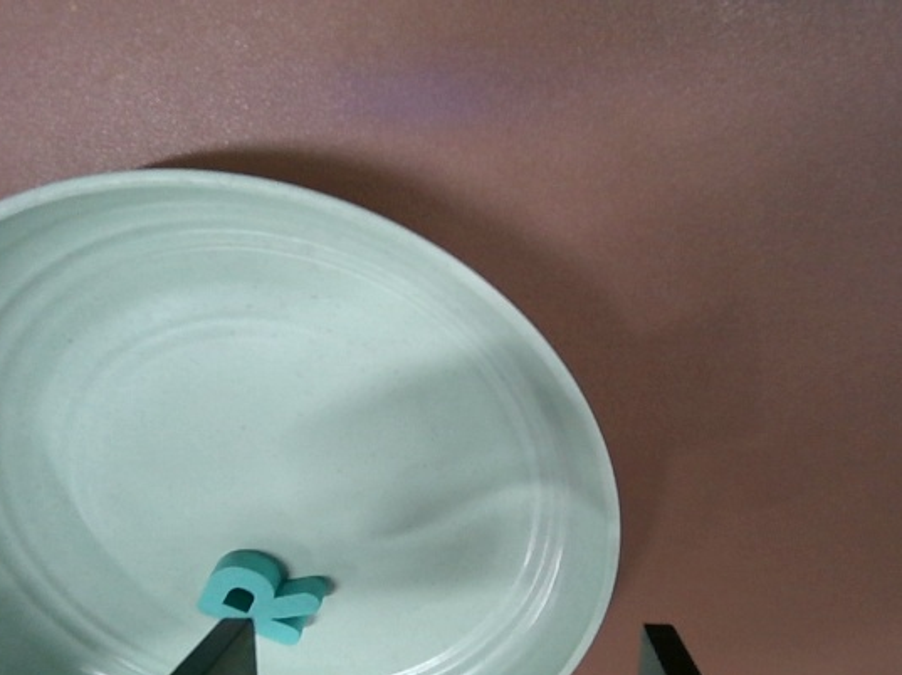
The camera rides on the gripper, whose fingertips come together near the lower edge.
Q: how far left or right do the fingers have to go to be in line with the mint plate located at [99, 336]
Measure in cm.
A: That's 9.2 cm left.
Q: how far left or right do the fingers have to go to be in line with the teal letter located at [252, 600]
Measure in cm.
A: That's 6.5 cm left.
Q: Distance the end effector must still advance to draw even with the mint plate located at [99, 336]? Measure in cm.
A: The mint plate located at [99, 336] is 1.2 cm ahead.
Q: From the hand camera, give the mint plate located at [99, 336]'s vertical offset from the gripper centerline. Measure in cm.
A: Looks like 8.1 cm up.
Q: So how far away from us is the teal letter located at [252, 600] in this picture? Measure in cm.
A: Approximately 20.5 cm.
